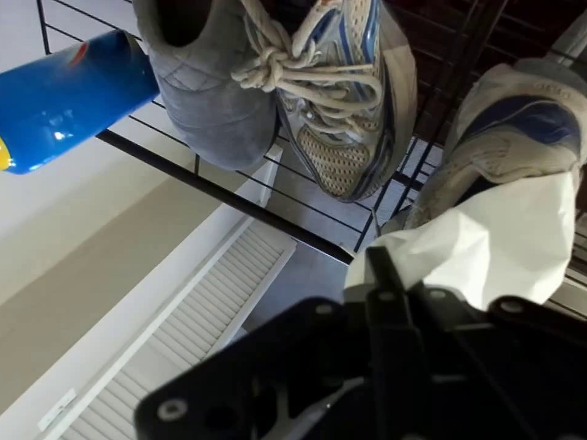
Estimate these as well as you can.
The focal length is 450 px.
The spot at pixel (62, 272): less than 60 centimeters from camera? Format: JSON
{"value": false}
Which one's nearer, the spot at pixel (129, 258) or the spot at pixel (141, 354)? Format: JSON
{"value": "spot at pixel (129, 258)"}
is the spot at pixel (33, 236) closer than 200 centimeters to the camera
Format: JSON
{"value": true}
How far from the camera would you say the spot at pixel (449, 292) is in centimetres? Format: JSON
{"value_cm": 12.8}
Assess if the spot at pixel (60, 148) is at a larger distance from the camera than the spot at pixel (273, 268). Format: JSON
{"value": false}
